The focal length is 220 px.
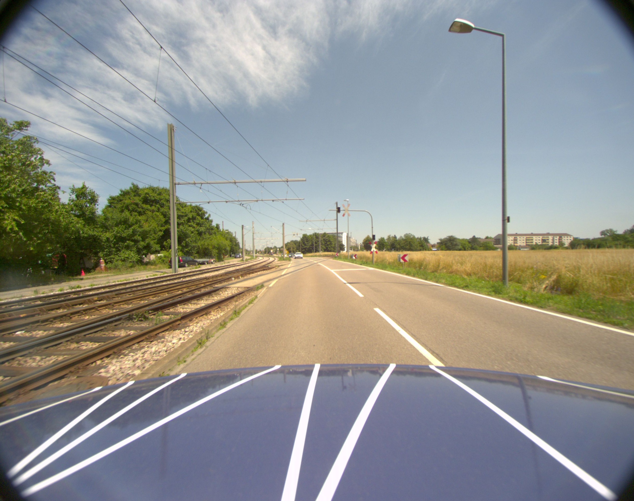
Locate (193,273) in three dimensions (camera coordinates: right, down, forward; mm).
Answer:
(-10832, 1801, 19338)

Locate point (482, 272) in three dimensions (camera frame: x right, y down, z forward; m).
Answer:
(7.41, 0.88, 10.05)

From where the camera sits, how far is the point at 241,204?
716 inches

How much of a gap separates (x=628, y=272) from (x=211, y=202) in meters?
21.6

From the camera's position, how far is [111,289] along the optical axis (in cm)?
1120

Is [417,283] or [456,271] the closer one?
[417,283]

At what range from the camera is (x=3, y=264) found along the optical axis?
12.9 metres

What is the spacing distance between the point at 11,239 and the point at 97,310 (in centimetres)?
1129

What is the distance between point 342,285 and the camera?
1038 cm

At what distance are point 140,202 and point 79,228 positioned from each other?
1930 centimetres

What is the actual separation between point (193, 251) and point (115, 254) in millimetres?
12232

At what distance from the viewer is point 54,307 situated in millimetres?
7420

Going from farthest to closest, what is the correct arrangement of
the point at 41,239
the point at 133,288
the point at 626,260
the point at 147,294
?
the point at 41,239 > the point at 133,288 > the point at 147,294 > the point at 626,260

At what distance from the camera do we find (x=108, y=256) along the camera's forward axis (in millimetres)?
22342

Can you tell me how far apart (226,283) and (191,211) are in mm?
31447

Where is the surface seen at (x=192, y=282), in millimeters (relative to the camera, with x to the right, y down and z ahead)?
(-7375, 1705, 13015)

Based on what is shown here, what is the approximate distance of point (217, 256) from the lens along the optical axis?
46.0 metres

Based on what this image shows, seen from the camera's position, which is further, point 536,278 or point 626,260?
point 536,278

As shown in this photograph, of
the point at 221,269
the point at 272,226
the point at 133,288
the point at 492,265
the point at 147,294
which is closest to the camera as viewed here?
the point at 147,294

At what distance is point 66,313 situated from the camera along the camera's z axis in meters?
6.95

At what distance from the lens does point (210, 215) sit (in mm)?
42127

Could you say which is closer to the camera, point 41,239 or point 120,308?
point 120,308

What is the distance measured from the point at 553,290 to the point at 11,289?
25377mm
